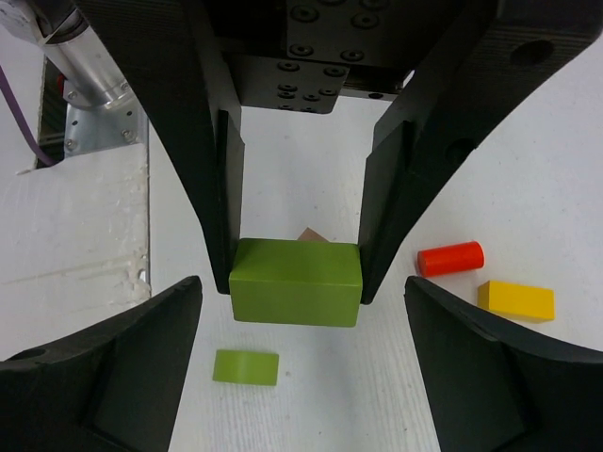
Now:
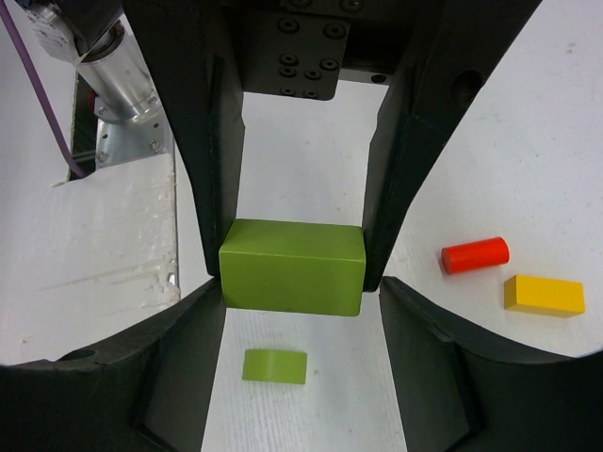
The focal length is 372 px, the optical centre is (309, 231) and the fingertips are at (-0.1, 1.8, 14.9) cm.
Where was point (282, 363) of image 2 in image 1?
[253, 364]
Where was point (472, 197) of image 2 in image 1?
[450, 199]
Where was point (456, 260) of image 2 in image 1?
[432, 264]
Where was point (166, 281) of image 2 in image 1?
[136, 277]
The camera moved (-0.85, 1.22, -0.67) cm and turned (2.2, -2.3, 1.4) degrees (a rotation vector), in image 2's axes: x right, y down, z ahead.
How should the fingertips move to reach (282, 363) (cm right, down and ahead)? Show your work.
Match in image 1: (253, 364)
Lens distortion: small
Corrected for the turn = (253, 364) rotated by (-2.2, 2.3, -1.4) degrees = (271, 381)
Disparity in y = 381 - 363 = 18 px
Pixels from centre = 381 - 231 = 150 px
Depth = (focal length * move down - pixels from centre * move ahead) / disparity = (372 * 1.22 - 150 * (-0.67)) / 18 = (453.84 - (-100.5)) / 18 = 554.34 / 18 = 30.8 cm
Right of the camera = (x - centre x) * depth / focal length = (282 - 309) * 30.8 / 372 = -2.2 cm
Down from the camera = (y - centre y) * depth / focal length = (363 - 231) * 30.8 / 372 = 10.9 cm
Offset = (right, down, depth) - fingertips = (-2.2, 10.9, 30.8) - (-0.1, 1.8, 14.9) = (-2.1, 9.1, 15.9) cm
If I closed now, would that point be between the fingertips? no
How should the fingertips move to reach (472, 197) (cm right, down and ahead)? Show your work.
Match in image 1: (450, 199)
Lens distortion: small
Corrected for the turn = (450, 199) rotated by (-2.2, 2.3, -1.4) degrees = (466, 209)
Disparity in y = 209 - 197 = 12 px
Pixels from centre = 209 - 231 = -22 px
Depth = (focal length * move down - pixels from centre * move ahead) / disparity = (372 * 1.22 - (-22) * (-0.67)) / 12 = (453.84 - 14.74) / 12 = 439.1 / 12 = 36.6 cm
Right of the camera ≈ 16.2 cm
Down from the camera ≈ -3.4 cm
Offset = (right, down, depth) - fingertips = (16.2, -3.4, 36.6) - (-0.1, 1.8, 14.9) = (16.3, -5.2, 21.7) cm
If I closed now, would that point be between the fingertips? no
